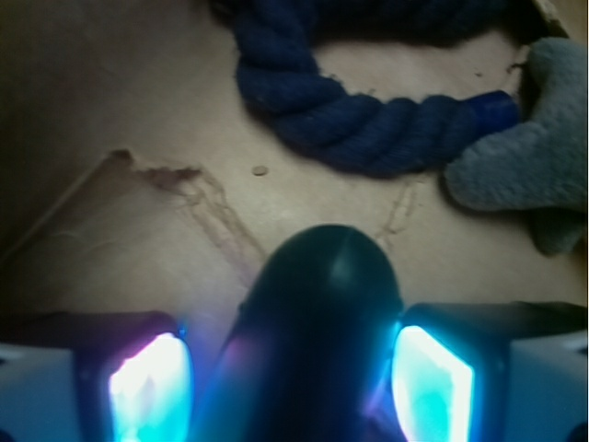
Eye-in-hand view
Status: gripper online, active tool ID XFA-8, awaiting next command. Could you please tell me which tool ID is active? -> XFA-8
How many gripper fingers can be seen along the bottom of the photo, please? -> There are two gripper fingers in view.
Estimate how far point 186,255 lies from the grey plush toy at 529,147 in the physical scene. -> 7.3 cm
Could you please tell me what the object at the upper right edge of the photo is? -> It is a soft grey plush toy, partly out of view.
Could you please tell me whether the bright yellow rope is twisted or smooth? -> Twisted, but it's dark blue, not yellow.
How far does point 197,217 lie from the point of view of this shot? -> 6.5 cm
